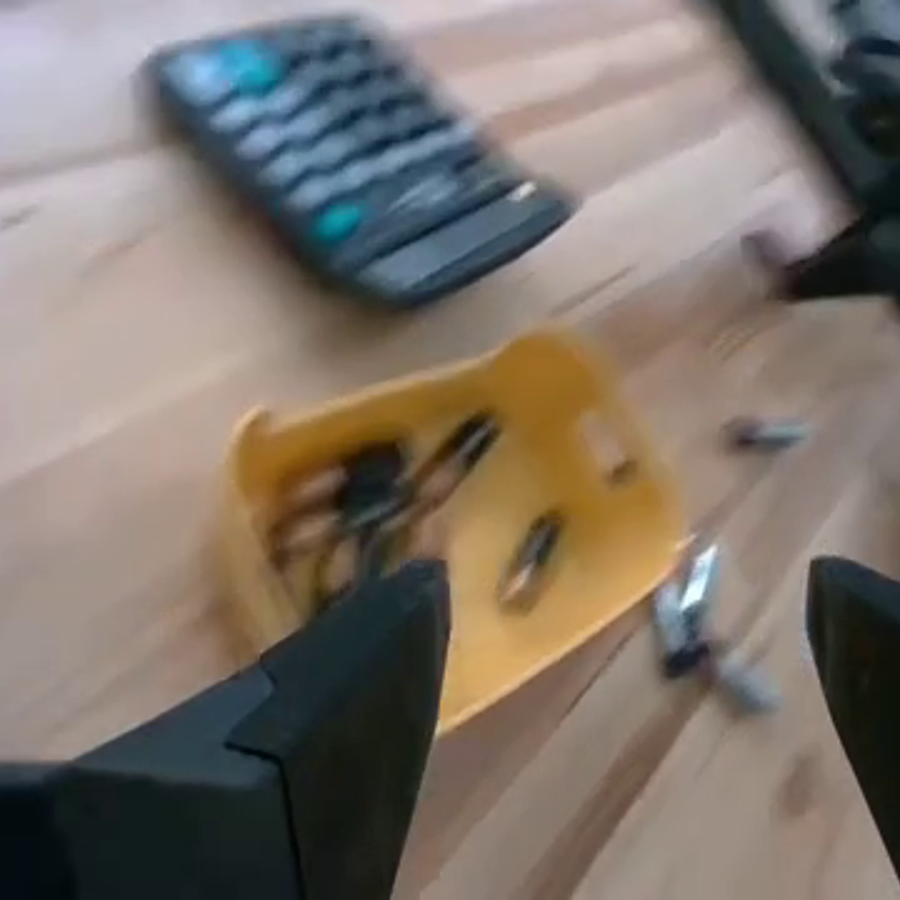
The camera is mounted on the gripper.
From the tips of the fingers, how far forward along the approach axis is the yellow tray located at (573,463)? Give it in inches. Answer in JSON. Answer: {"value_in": 8.4}
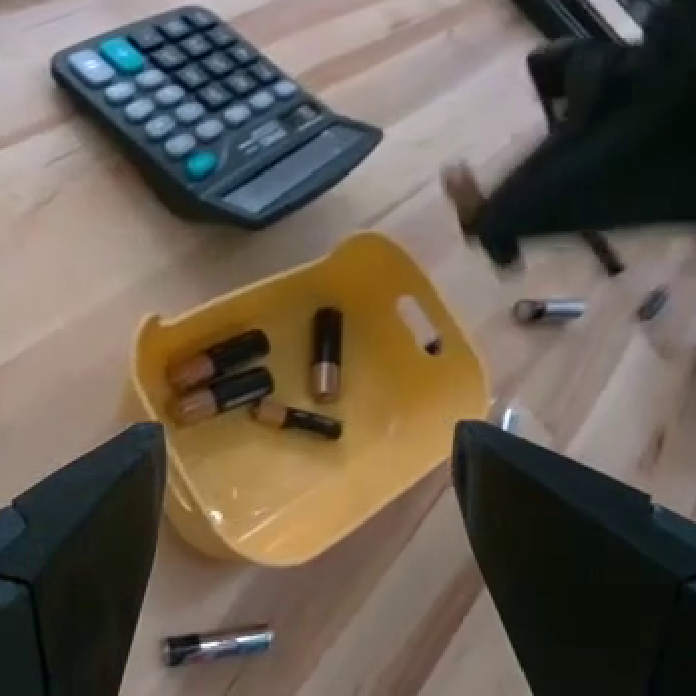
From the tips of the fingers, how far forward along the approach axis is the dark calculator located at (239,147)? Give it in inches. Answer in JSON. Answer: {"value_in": 9.8}
